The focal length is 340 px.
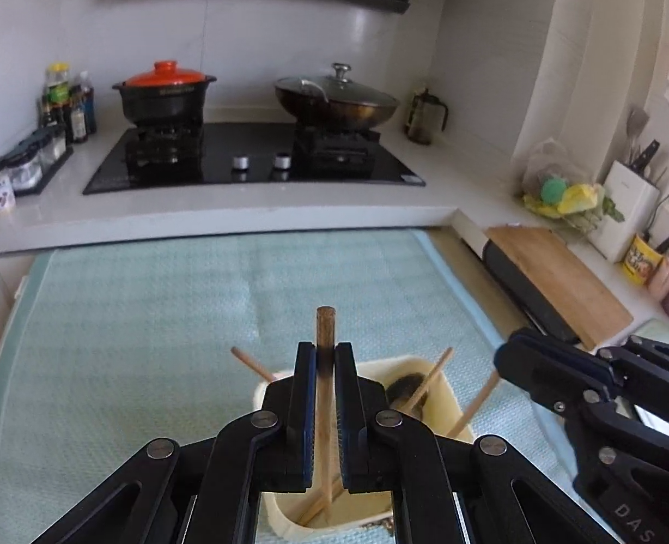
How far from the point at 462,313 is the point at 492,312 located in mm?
68

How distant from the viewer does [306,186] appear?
0.642 metres

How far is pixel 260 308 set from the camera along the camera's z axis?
459mm

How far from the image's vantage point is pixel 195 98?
629mm

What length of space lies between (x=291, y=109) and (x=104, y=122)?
0.621 metres

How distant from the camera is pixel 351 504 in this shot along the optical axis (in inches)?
10.70

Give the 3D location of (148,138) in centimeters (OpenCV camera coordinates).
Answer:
(-41.0, -29.7, 62.2)

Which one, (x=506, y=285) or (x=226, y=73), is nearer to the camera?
(x=506, y=285)

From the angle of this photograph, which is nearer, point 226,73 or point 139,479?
point 139,479

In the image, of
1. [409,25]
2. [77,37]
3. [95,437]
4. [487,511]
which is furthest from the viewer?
[409,25]

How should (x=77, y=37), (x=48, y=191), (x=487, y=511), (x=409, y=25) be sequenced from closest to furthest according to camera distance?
(x=487, y=511)
(x=48, y=191)
(x=77, y=37)
(x=409, y=25)

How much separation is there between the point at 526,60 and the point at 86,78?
120.6cm

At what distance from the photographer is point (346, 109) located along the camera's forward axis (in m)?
0.661

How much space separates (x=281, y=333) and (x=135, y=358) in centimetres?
19.5

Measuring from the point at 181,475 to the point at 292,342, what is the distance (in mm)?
368

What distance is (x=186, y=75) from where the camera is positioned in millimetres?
589

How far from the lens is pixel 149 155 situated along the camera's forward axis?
0.622 m

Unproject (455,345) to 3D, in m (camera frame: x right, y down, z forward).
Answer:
(0.180, 0.108, 0.468)

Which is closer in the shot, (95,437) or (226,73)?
(95,437)

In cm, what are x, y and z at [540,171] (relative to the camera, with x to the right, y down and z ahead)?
(54.1, -25.8, 73.4)

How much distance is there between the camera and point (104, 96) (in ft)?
2.409

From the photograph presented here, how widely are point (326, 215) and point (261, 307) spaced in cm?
22.5

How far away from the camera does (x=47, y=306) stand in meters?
0.364
